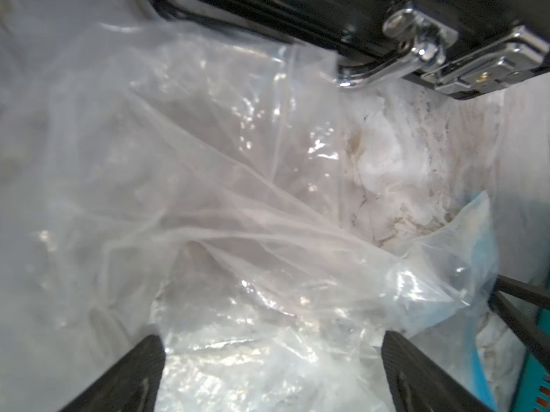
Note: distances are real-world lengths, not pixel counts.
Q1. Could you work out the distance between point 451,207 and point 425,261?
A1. About 4.4 cm.

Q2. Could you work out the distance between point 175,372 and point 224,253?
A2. About 5.2 cm.

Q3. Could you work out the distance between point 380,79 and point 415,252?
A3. About 10.9 cm.

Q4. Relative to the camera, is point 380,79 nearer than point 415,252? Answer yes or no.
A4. Yes.

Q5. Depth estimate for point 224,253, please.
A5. About 10.4 cm.

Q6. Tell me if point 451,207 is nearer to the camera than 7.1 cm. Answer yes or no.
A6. No.

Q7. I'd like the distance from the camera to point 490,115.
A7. About 18.6 cm.

